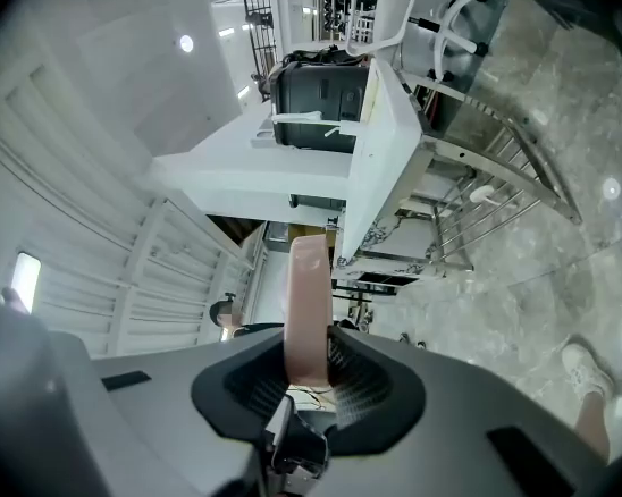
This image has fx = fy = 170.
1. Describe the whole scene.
A fisheye view, turned on its side, shows a bright indoor space with white panelled walls and a shiny grey stone-look floor. A gripper with dark, ridged pads holds a pale pink block-like object in the foreground. Beyond it are white furniture, a black case, a metal rack and a white-framed chair, with a person's white shoe at the right.
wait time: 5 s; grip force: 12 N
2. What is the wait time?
The wait time is 5 seconds.
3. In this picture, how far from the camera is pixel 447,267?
81.5cm
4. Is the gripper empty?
No, it isn't.
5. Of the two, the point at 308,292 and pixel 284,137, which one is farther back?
Pixel 284,137
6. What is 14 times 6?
14 times 6 is 84.
